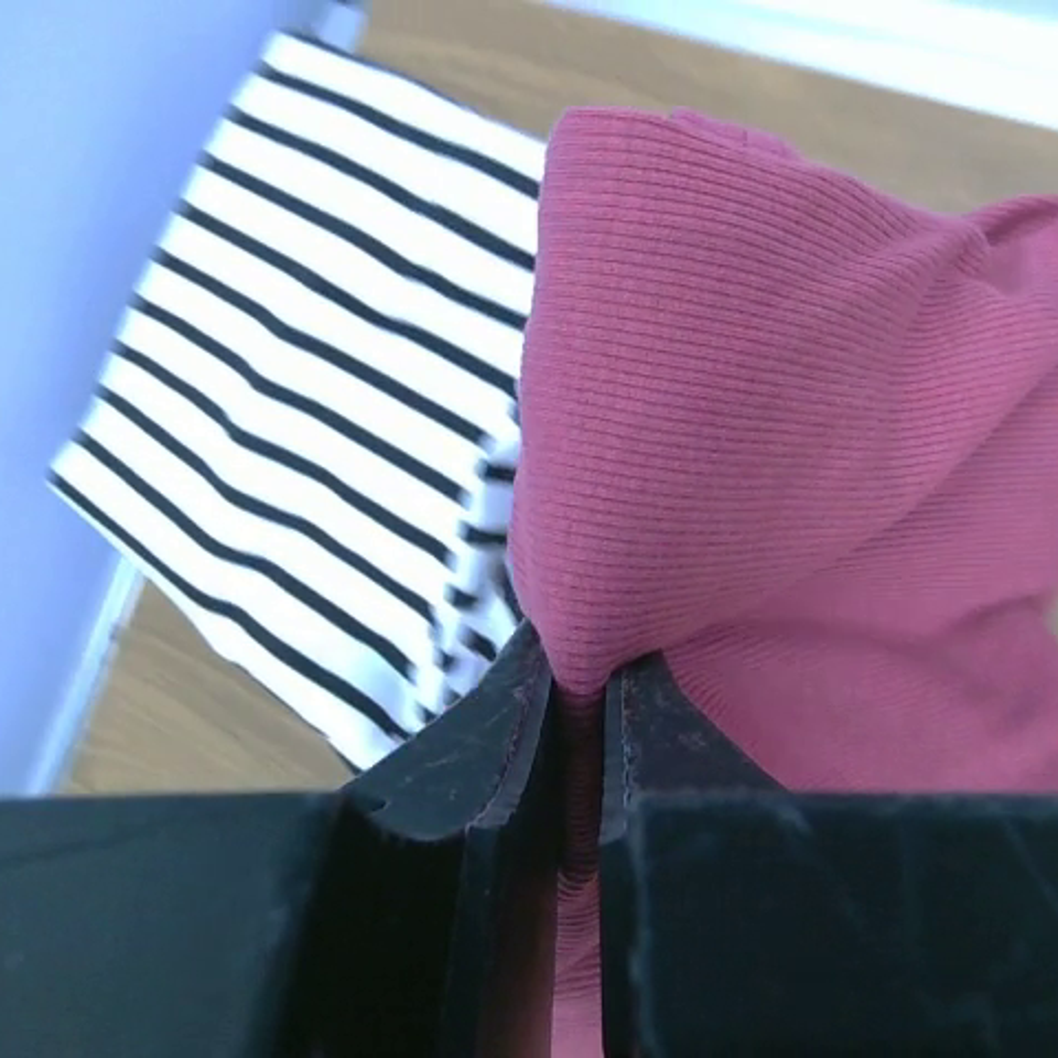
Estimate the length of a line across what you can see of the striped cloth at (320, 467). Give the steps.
Real size ≈ 18.9 cm
Edge pixels: (229, 657), (486, 123)
Size in the image = √((486 − 229)² + (657 − 123)²) = 593 px
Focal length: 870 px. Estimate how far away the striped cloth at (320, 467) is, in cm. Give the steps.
Distance = focal length × real size / size in the image = 870 × 18.9 / 593 = 27.7 cm
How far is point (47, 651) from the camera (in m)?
0.371
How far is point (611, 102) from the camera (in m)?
0.273
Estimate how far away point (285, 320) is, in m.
0.282
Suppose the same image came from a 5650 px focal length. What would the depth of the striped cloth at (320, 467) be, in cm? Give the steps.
Distance = focal length × real size / size in the image = 5650 × 18.9 / 593 = 180.1 cm
